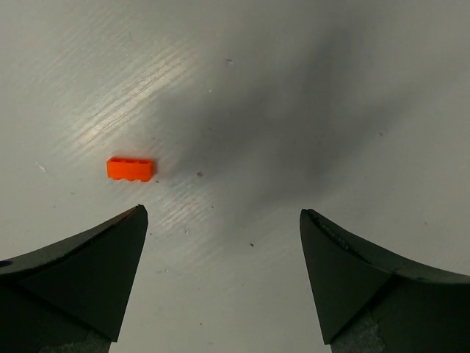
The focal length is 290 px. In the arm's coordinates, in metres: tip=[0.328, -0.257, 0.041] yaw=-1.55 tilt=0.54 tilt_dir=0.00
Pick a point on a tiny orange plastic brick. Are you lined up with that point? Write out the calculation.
Tiny orange plastic brick: pixel (131, 169)
Spot straight below the gripper: (223, 192)
Error right in the picture ≈ -0.053 m
Error up in the picture ≈ 0.017 m
Picture right, in the arm's axes = (cos(yaw), sin(yaw)) = (cos(-1.55), sin(-1.55)) = (0.021, -1.000)
Picture up, in the arm's axes = (-sin(yaw), cos(yaw)) = (1.000, 0.021)
Move = error right × picture right + error up × picture up = -0.053 × (0.021, -1.000) + 0.017 × (1.000, 0.021) = (0.016, 0.053) m
Target = tip + move = (0.328, -0.257) + (0.016, 0.053) = (0.344, -0.204) m
Length of the move = √(0.016² + 0.053²) = 0.055 m
Lined up (within 0.02 m)? 0.055 ≥ 0.02, so no
